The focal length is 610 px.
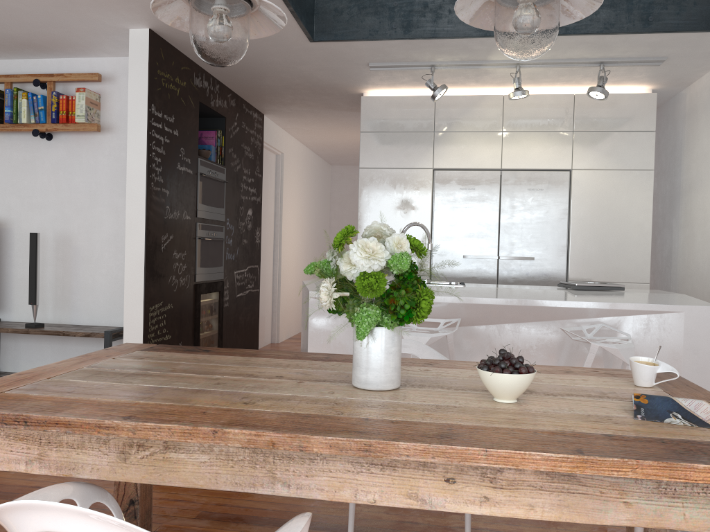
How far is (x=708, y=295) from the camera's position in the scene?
14.6ft

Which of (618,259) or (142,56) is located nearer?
(142,56)

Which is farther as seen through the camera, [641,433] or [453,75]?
[453,75]

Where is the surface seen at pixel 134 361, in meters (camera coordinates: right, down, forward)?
(-0.68, 0.30, 1.91)

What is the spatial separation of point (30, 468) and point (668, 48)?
4.33 metres

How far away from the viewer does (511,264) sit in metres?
5.13

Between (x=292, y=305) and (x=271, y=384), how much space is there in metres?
6.21

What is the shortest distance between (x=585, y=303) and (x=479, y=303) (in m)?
0.54

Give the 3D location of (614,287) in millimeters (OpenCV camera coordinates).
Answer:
(1560, 131, 3694)

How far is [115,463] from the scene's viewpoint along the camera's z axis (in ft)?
4.33

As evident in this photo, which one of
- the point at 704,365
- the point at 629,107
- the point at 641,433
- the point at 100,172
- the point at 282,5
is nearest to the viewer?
the point at 641,433

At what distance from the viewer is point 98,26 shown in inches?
156

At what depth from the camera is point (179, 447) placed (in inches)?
51.0

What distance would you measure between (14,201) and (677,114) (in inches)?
213

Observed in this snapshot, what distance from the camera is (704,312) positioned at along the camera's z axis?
311 centimetres

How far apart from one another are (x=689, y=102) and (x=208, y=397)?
4.86 metres

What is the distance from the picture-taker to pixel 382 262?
5.09ft

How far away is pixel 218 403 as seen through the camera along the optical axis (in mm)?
1426

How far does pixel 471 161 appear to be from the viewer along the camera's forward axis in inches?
203

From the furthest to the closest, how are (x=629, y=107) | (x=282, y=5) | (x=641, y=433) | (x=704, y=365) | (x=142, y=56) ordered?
(x=629, y=107) → (x=142, y=56) → (x=282, y=5) → (x=704, y=365) → (x=641, y=433)

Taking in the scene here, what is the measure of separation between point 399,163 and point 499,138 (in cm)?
85

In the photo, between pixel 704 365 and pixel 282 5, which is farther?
pixel 282 5

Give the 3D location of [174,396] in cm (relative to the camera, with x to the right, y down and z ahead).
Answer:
(-43, 31, 148)
